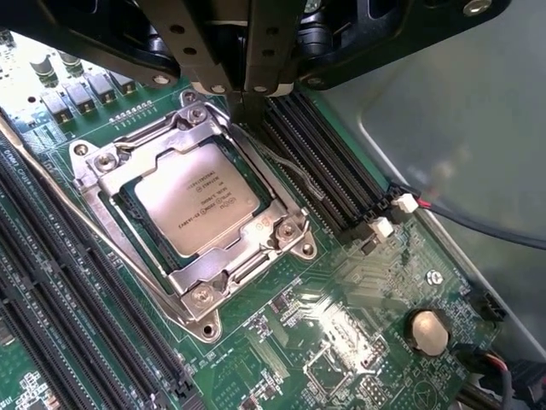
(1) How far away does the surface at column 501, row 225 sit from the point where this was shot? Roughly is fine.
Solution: 149 mm
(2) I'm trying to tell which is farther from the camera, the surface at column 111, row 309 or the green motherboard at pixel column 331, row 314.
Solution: the green motherboard at pixel column 331, row 314
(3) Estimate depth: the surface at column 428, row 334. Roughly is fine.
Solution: 158 mm
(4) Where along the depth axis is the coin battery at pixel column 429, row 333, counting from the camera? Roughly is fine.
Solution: 158 mm
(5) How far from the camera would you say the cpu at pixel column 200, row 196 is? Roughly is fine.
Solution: 146 mm
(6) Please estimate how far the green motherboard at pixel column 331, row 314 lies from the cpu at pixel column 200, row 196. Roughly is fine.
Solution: 80 mm
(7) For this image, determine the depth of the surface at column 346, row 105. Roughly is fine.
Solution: 182 mm
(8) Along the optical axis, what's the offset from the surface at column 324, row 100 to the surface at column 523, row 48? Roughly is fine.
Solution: -83 mm
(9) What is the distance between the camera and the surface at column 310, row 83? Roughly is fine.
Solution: 104 mm
